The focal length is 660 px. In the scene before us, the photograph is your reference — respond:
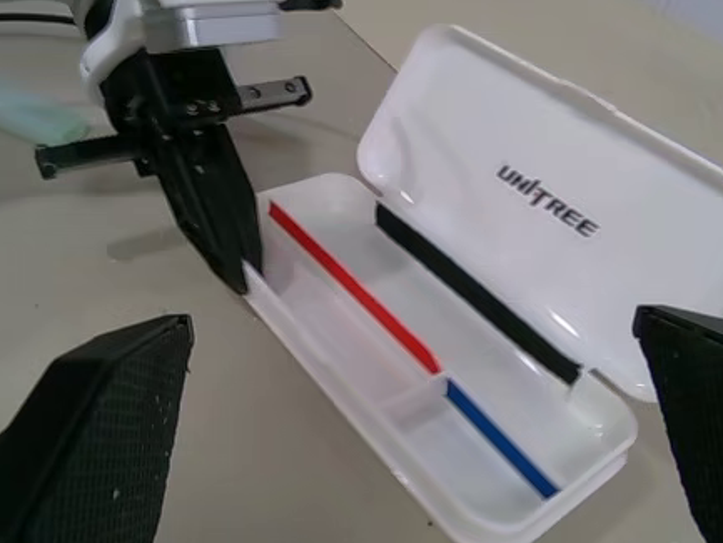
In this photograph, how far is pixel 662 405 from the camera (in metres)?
0.095

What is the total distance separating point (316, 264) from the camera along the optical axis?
31.8 centimetres

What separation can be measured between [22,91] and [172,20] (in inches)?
7.21

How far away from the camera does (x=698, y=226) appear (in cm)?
24.8

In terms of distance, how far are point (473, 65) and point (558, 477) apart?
7.37 inches

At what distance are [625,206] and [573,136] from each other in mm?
38

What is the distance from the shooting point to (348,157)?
39.3 centimetres

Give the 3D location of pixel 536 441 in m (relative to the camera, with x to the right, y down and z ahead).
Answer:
(0.070, 0.068, 0.261)

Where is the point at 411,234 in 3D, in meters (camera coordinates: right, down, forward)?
(0.025, -0.018, 0.332)

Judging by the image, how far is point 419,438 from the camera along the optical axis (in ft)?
0.829

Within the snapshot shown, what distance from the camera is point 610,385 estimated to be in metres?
0.278

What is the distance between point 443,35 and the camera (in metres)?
0.318

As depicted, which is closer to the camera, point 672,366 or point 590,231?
point 672,366

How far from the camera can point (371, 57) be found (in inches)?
19.19

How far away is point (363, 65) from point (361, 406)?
30.7 cm

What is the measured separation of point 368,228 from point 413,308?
5.9 centimetres

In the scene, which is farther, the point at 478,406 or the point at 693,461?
the point at 478,406

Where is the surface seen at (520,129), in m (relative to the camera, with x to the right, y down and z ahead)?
(0.072, -0.064, 0.297)

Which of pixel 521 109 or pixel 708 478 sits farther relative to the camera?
pixel 521 109

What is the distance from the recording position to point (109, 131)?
1.174 ft

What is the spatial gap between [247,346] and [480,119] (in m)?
0.151
